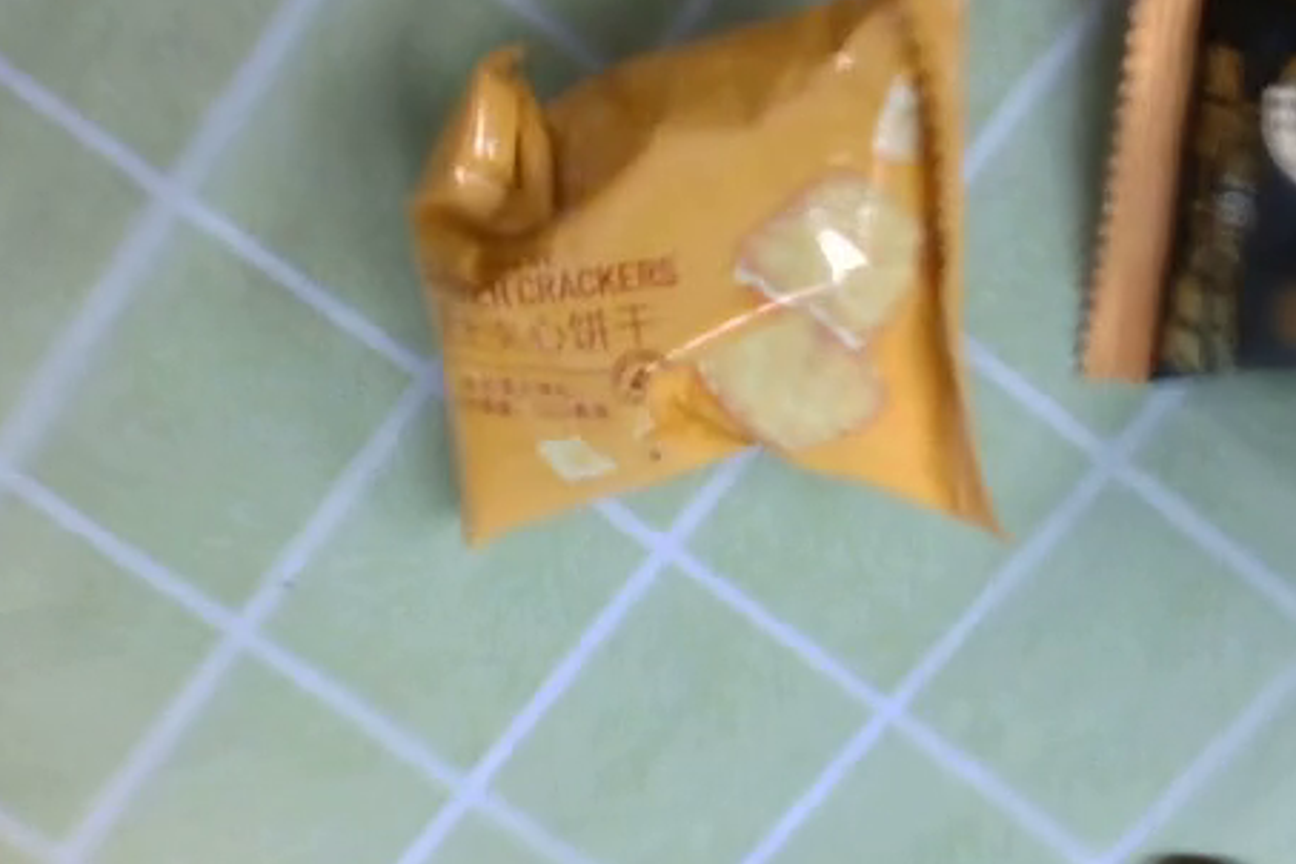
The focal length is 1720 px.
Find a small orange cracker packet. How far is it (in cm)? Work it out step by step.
Pixel: (699, 276)
Edge pixels: (423, 272), (960, 243)
Size in the image = √((960 − 423)² + (272 − 243)²) = 538 px
Actual size ≈ 6.8 cm
Depth = focal length × actual size ÷ size in the image = 1720 × 6.8 ÷ 538 = 21.7 cm
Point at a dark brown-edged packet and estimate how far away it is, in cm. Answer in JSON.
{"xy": [1268, 190], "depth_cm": 21.7}
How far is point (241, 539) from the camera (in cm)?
24.9
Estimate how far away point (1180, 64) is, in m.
0.22
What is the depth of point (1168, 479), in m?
0.24
